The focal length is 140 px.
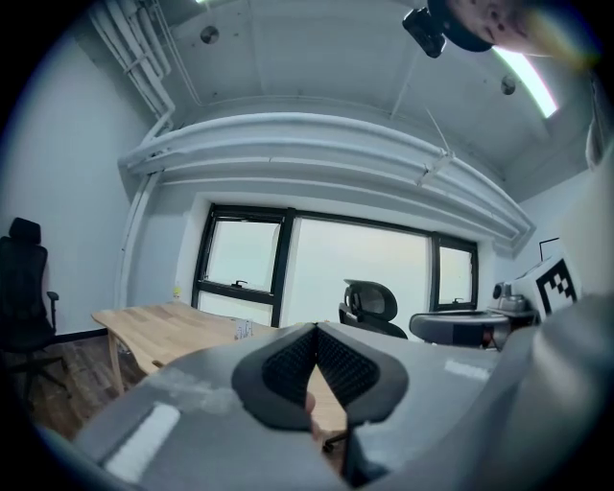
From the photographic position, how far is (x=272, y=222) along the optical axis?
1.418m

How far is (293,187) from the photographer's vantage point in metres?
1.170

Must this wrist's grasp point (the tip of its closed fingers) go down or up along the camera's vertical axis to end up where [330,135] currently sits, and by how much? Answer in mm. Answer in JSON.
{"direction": "up", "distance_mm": 758}

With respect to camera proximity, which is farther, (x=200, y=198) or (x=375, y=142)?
(x=200, y=198)

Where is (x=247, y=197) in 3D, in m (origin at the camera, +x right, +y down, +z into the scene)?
(-0.593, -0.483, 1.239)

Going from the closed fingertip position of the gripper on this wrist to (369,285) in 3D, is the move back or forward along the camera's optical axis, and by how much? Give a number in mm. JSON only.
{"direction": "forward", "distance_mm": 441}

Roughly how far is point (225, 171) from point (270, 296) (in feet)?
4.213

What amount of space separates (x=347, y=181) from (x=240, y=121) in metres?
0.937

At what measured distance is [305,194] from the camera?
3.797 ft

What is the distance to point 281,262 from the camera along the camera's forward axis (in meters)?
1.291

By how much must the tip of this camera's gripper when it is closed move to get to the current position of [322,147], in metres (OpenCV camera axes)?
(0.073, -0.747, 0.754)

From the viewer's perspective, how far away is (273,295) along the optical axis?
1240 millimetres

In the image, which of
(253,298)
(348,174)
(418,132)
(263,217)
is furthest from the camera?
(263,217)

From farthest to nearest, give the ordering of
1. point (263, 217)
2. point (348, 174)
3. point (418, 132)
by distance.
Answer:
point (263, 217) > point (348, 174) > point (418, 132)

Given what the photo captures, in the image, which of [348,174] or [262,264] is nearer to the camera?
[348,174]

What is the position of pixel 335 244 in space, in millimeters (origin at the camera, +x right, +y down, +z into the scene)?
(242, -48, 1422)

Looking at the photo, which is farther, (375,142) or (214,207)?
(214,207)

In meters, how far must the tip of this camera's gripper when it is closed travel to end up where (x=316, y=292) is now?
1.279

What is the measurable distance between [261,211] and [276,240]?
1.132 ft

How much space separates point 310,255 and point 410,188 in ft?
3.767

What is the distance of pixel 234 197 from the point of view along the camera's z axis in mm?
1251

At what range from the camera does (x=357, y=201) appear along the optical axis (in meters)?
1.149

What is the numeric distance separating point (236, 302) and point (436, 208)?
219.3 centimetres

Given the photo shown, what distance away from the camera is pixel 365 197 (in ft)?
3.809

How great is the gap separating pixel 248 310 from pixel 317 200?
1.199 metres

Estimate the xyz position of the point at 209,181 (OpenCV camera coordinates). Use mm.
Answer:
(-1005, -669, 1191)

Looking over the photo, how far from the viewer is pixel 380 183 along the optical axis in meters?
1.170
